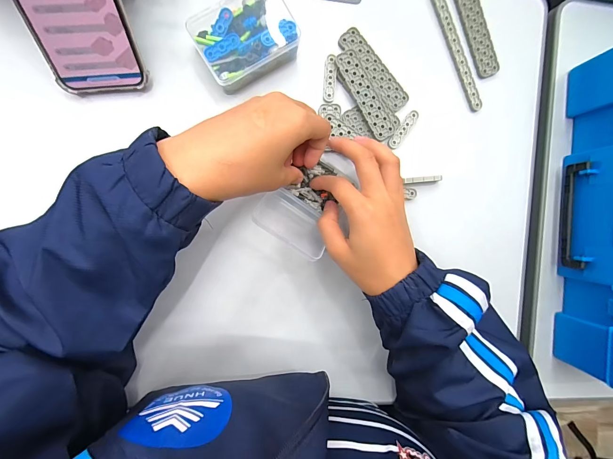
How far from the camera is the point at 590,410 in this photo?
1.103 m

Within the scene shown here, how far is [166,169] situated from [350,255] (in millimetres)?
157

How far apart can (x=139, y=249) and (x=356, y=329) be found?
0.240 meters

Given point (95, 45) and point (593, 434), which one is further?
point (593, 434)

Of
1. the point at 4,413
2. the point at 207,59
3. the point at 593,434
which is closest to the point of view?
the point at 4,413

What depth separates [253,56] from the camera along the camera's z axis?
0.281 metres

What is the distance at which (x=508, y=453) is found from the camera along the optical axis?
0.254 m

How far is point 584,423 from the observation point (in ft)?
3.611

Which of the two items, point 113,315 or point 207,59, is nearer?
point 113,315

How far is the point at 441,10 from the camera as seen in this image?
12.70 inches

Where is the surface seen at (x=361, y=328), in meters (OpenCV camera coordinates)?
(0.062, 0.111, 0.330)

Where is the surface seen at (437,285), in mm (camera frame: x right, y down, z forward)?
(110, 47, 247)

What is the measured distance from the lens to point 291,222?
32.2 cm

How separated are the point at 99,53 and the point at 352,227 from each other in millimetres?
278

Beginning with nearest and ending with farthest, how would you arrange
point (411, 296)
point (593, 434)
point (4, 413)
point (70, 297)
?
point (4, 413) → point (70, 297) → point (411, 296) → point (593, 434)

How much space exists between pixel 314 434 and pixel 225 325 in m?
0.172

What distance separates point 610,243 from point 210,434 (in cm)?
40.9

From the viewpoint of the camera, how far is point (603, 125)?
0.318m

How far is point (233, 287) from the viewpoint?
31.9 centimetres

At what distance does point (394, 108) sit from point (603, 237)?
260 millimetres

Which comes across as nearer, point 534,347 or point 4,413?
point 4,413

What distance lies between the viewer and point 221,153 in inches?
7.32

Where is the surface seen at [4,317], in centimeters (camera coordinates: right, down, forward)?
(-20.6, 6.0, 20.0)
